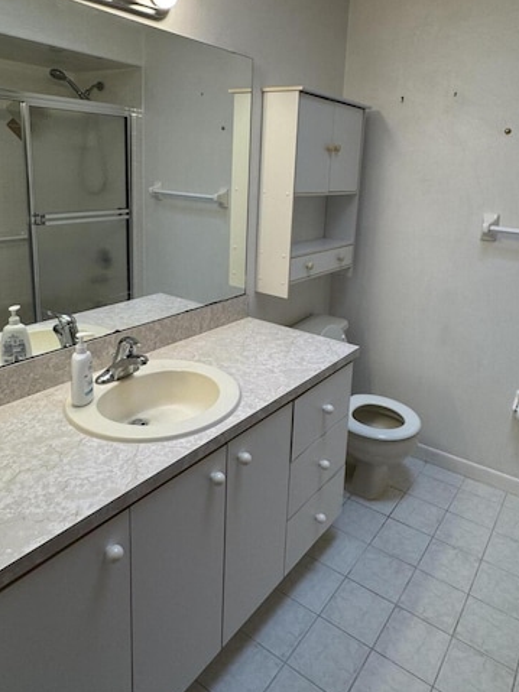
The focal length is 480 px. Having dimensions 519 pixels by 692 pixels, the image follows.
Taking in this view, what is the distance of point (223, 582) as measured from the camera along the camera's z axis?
142cm

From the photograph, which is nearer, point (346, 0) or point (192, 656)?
point (192, 656)

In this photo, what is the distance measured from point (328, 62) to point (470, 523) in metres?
2.18

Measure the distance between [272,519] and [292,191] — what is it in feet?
3.85

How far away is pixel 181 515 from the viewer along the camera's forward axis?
3.94 feet

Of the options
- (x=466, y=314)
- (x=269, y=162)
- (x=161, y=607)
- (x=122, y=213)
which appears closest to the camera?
(x=161, y=607)

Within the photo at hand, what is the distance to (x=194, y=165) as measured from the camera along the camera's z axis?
169 centimetres

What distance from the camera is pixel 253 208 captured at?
1964mm

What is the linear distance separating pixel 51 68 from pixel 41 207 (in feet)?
1.21

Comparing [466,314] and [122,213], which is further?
[466,314]

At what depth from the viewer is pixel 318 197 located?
7.46 feet

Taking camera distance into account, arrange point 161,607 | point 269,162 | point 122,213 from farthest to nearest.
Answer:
point 269,162 → point 122,213 → point 161,607

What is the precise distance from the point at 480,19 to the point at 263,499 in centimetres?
206

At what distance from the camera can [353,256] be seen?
2.43 meters

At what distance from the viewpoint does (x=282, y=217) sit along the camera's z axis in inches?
75.6

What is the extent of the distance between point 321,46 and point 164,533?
2041mm

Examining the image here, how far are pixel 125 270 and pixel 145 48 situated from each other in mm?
700

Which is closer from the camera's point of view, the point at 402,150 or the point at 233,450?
the point at 233,450

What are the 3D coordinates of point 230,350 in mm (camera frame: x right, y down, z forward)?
(-92, -6, 1736)

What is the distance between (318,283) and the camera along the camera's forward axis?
2.52 meters

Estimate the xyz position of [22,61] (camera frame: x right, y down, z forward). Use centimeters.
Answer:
(-59, -73, 115)

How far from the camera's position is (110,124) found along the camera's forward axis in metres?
1.38

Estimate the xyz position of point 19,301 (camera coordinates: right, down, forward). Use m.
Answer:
(-0.64, -0.14, 1.34)
